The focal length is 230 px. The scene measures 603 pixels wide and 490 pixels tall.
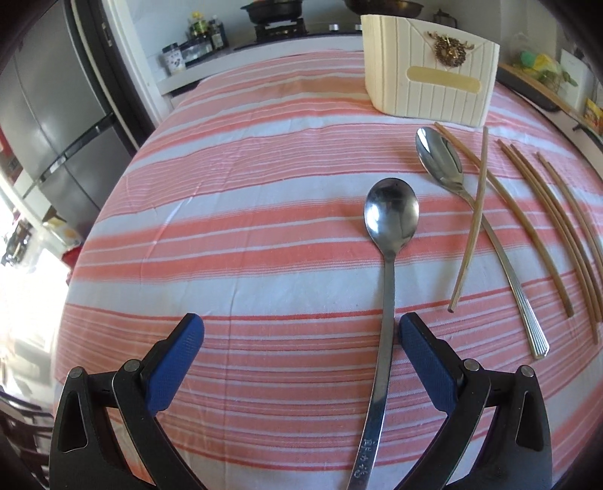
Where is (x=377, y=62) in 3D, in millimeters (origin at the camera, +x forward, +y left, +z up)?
(183, -85, 205)

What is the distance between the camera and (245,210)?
16.6cm

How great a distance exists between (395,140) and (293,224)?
0.136 meters

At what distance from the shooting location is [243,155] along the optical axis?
0.688 feet

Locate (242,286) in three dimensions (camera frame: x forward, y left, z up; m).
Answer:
(0.133, 0.034, -0.021)

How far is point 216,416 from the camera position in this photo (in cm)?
9.1

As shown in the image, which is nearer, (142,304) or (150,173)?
(142,304)

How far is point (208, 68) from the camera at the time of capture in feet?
1.598

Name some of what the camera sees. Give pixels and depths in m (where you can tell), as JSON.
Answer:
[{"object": "fridge", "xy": [49, 124]}, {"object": "wooden chopstick", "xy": [473, 226], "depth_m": 0.130}, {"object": "steel spoon", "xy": [390, 241], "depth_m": 0.127}]

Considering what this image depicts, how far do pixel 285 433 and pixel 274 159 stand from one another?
20.2cm

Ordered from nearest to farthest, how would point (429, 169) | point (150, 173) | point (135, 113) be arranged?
1. point (429, 169)
2. point (150, 173)
3. point (135, 113)

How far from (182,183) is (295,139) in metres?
0.119

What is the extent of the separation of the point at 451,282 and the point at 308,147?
0.531 ft

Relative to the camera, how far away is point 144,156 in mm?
267

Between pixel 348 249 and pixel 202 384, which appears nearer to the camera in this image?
pixel 202 384

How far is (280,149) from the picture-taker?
0.204 meters

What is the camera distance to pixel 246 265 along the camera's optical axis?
140 millimetres

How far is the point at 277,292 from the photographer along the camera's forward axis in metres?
0.128
